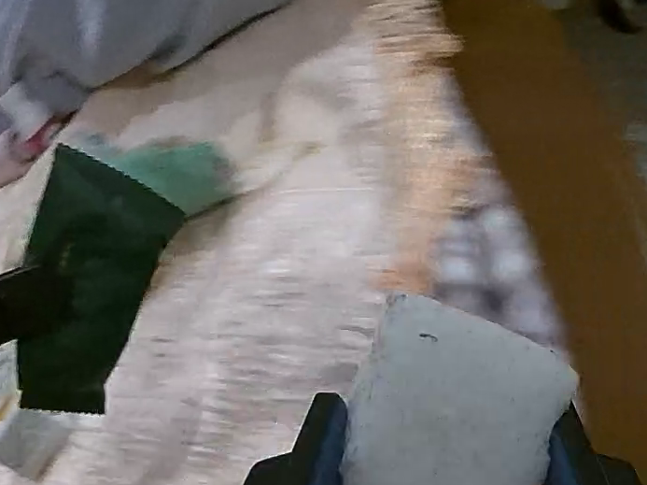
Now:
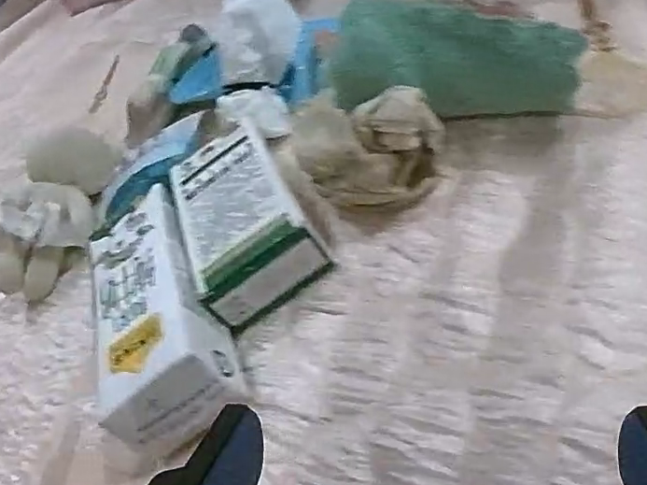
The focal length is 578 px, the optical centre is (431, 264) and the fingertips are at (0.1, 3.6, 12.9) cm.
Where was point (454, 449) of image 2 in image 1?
[153, 426]
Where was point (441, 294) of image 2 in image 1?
[157, 337]
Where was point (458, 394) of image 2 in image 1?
[159, 395]
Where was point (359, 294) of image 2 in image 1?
[128, 351]
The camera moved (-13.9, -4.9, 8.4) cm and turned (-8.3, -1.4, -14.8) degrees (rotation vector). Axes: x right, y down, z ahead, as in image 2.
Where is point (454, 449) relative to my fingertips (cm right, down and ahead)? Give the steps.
In image 1: (153, 426)
Lens distortion: too large to triangulate
Estimated depth ~ 15.8 cm
Right of the camera ~ 0.7 cm
Down from the camera ~ 5.3 cm
From the fingertips = (right, down, depth) - fingertips = (0.7, 5.3, 15.8) - (0.1, 3.6, 12.9) = (0.6, 1.7, 2.9) cm
Would the fingertips close on that exact spot? no
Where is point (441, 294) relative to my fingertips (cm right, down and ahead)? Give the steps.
In image 1: (157, 337)
Lens distortion: too large to triangulate
Estimated depth ~ 19.5 cm
Right of the camera = (x - centre x) * depth / focal length = (441 - 431) * 19.5 / 578 = 0.3 cm
Down from the camera = (y - centre y) * depth / focal length = (294 - 264) * 19.5 / 578 = 1.0 cm
From the fingertips = (right, down, depth) - fingertips = (0.3, 1.0, 19.5) - (0.1, 3.6, 12.9) = (0.2, -2.6, 6.6) cm
Would the fingertips close on that exact spot? no
